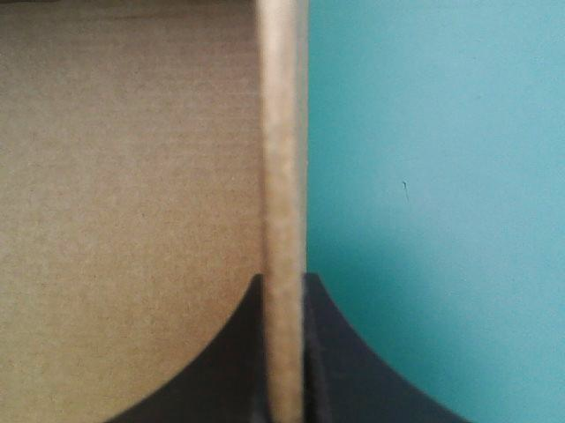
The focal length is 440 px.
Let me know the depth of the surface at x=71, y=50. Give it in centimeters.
Roughly 15.2 cm
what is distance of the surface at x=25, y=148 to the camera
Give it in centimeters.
Roughly 15.7 cm
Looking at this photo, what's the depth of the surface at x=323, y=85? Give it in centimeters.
Roughly 39.5 cm
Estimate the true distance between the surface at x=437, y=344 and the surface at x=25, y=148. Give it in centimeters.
Roughly 27.1 cm
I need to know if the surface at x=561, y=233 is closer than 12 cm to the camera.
No
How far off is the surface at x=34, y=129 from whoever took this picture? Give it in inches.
Roughly 6.1 in
